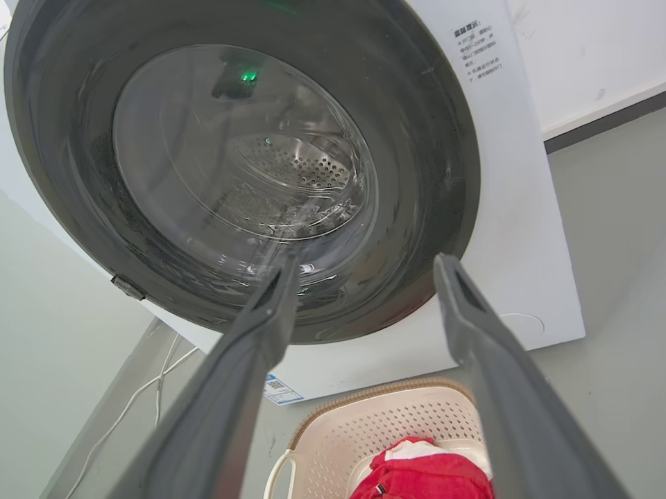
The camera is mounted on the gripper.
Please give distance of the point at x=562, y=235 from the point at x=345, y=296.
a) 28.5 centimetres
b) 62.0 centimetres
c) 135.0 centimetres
a)
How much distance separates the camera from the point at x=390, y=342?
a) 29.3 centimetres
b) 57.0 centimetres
b)
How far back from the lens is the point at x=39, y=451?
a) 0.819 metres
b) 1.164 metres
b)
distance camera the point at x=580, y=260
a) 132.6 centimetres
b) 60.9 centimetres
b)
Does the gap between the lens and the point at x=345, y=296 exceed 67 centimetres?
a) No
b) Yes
a)
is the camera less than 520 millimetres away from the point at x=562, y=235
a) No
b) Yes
b)
